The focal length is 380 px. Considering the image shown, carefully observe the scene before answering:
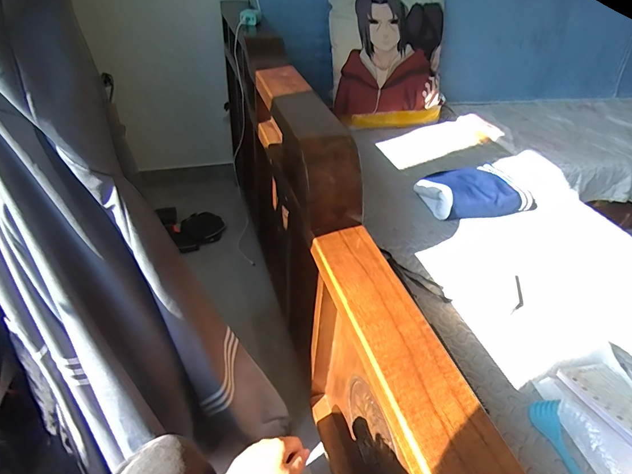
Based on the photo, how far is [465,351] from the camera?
648 millimetres

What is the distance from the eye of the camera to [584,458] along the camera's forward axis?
0.523 m

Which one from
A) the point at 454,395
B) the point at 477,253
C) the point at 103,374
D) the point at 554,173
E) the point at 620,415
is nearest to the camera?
the point at 454,395

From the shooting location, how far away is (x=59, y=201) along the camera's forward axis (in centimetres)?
37.5

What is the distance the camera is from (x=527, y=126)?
1386mm

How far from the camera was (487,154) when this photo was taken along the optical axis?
1.205 metres

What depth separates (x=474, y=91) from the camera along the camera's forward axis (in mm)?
1506

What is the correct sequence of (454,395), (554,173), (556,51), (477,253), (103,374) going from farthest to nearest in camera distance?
(556,51) → (554,173) → (477,253) → (103,374) → (454,395)

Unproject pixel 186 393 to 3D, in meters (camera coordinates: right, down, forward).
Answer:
(-0.237, 0.286, 0.681)

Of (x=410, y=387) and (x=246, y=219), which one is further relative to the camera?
(x=246, y=219)

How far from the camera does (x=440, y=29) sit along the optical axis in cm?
122.4

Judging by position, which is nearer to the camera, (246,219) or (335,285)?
(335,285)

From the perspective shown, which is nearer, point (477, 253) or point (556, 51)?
point (477, 253)

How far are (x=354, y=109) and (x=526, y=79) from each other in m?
0.830

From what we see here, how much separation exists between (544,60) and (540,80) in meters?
0.077

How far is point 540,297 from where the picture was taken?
0.745 metres

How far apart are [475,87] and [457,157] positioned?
0.497 meters

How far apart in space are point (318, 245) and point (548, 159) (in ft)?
3.293

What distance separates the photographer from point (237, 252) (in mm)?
1384

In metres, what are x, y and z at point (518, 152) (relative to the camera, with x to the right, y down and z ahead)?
(0.661, -0.278, 1.235)

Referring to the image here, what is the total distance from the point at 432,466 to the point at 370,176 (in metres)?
0.788

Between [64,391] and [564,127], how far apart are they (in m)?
1.663

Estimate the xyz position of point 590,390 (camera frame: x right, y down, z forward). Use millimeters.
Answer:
(426, 238, 583)
